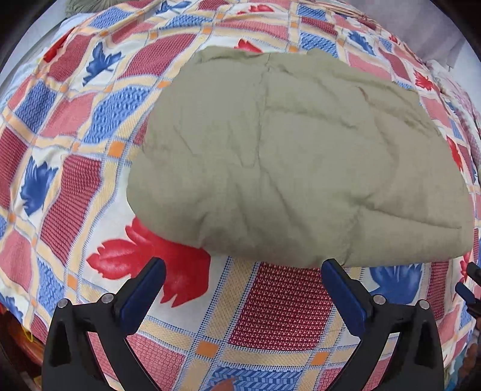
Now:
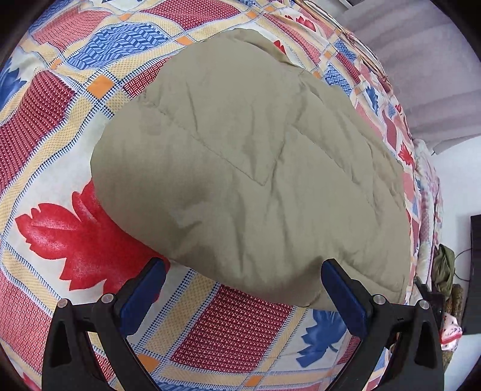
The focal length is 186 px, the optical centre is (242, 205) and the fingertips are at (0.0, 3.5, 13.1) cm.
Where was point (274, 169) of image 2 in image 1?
[258, 151]
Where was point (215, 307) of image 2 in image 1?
[260, 286]
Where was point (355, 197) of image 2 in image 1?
[353, 142]
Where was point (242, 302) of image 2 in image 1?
[286, 276]
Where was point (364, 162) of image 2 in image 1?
[355, 106]
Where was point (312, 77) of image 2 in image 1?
[285, 55]
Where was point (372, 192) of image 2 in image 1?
[378, 131]
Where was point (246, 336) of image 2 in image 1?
[299, 310]
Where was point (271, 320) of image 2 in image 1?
[323, 290]
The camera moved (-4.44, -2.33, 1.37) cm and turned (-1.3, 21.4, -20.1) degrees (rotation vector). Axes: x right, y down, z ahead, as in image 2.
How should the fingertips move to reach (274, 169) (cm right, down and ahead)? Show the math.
In image 1: (258, 151)
Lens distortion: small
With the camera's turn undone = (258, 151) rotated by (1.3, -21.4, 20.1) degrees = (208, 142)
Shift in x = 208 - 274 = -66 px
Pixels from centre = 208 - 242 = -34 px
Depth = (focal length · move right - pixels from centre · move ahead) / shift = (186 · (-4.44) - (-34) · 1.37) / (-66) = (-825.84 - (-46.58)) / (-66) = -779.26 / (-66) = 11.8 cm
Right of the camera = (x - centre x) · depth / focal length = (274 - 242) · 11.8 / 186 = 2.0 cm
Down from the camera = (y - centre y) · depth / focal length = (169 - 205) · 11.8 / 186 = -2.3 cm
From the fingertips = (right, down, depth) - fingertips = (2.0, -2.3, 11.8) - (0.0, 3.5, 13.1) = (2.0, -5.8, -1.3) cm
Between the fingers? no
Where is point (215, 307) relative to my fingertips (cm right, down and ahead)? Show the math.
In image 1: (260, 286)
Lens distortion: significant, but it mostly cancels in the depth
With the camera's turn undone = (260, 286) rotated by (1.3, -21.4, 20.1) degrees = (160, 275)
Shift in x = 160 - 215 = -55 px
Pixels from centre = 160 - 242 = -82 px
Depth = (focal length · move right - pixels from centre · move ahead) / shift = (186 · (-4.44) - (-82) · 1.37) / (-55) = (-825.84 - (-112.34)) / (-55) = -713.5 / (-55) = 13.0 cm
Right of the camera ≈ -2.1 cm
Down from the camera ≈ 8.1 cm
From the fingertips = (right, down, depth) - fingertips = (-2.1, 8.1, 13.0) - (0.0, 3.5, 13.1) = (-2.1, 4.6, -0.1) cm
Between the fingers? no
